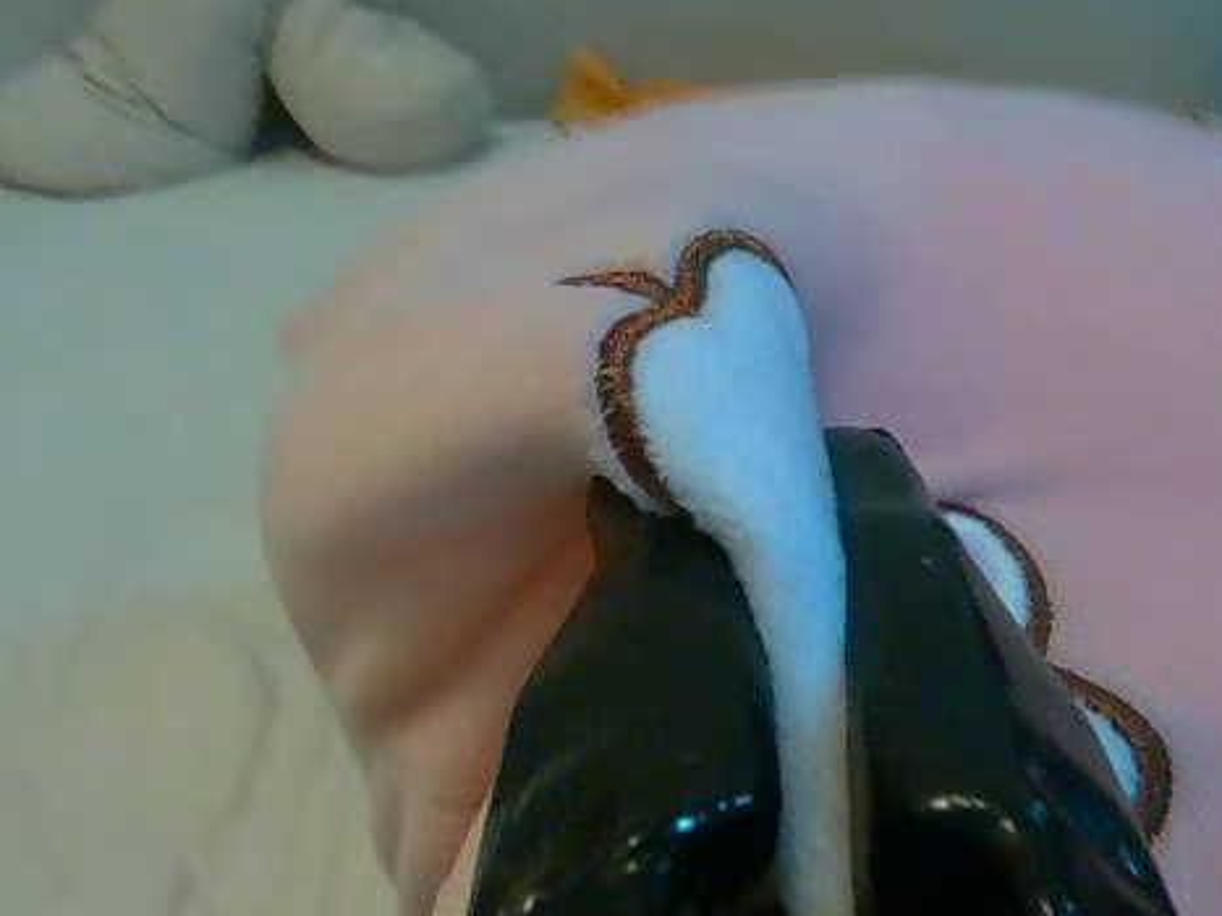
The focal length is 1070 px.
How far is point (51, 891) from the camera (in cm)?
33.4
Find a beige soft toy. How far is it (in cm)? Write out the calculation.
Pixel: (388, 98)
Endpoints: (298, 125), (428, 32)
Apparent size = √((428 − 298)² + (125 − 32)²) = 160 px
True size ≈ 14.8 cm
Depth = focal length × true size ÷ apparent size = 1070 × 14.8 ÷ 160 = 99.0 cm
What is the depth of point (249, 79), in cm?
99.1
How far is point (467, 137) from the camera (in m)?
1.01
